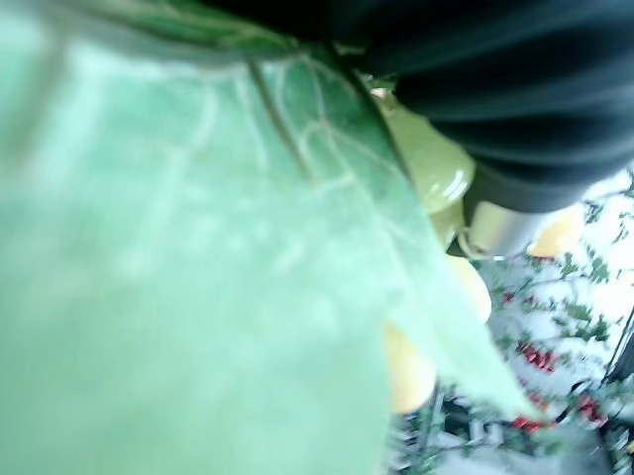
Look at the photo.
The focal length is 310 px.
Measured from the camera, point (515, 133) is 7.1 centimetres away.
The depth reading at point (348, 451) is 9.9 centimetres.
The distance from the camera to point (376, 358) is 12.7 centimetres.
